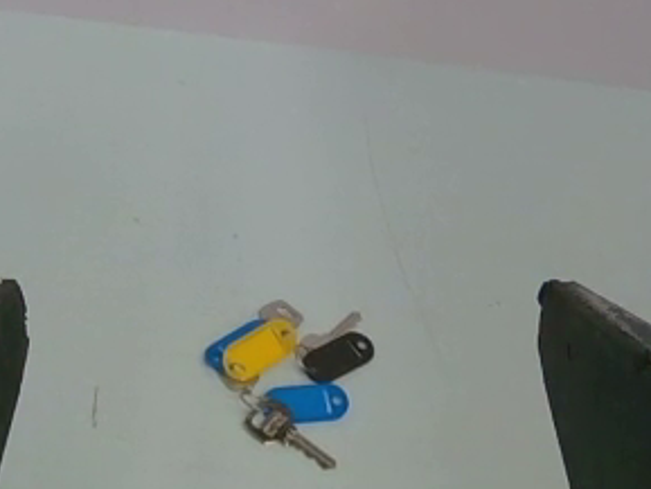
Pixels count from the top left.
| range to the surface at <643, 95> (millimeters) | 812 |
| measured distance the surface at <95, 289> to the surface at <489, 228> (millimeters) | 281 |
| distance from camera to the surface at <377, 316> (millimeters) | 551 |
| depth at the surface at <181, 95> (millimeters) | 673 |
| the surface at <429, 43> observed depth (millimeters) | 766 |
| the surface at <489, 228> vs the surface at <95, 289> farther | surface at <489, 228> |
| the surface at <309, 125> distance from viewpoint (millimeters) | 679 |
